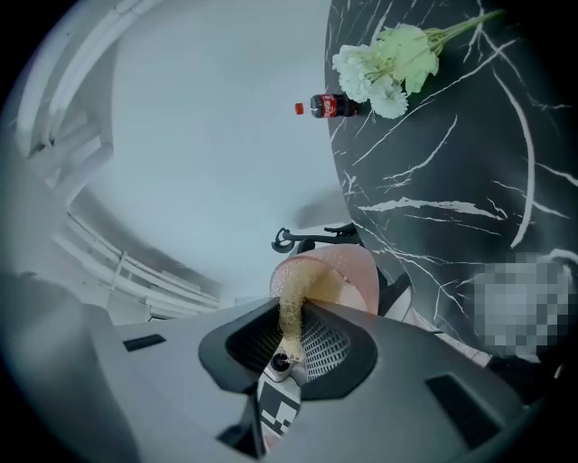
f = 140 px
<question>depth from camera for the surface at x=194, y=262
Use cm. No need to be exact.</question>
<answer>Around 163 centimeters.</answer>
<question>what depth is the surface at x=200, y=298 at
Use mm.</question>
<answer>About 1908 millimeters from the camera.</answer>
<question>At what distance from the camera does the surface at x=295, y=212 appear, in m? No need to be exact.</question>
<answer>Around 1.14 meters.</answer>
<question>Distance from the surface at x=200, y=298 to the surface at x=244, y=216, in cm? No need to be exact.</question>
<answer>My estimate is 187 centimeters.</answer>
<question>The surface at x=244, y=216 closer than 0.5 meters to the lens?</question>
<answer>no</answer>
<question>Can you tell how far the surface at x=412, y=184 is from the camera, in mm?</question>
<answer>190 millimeters.</answer>
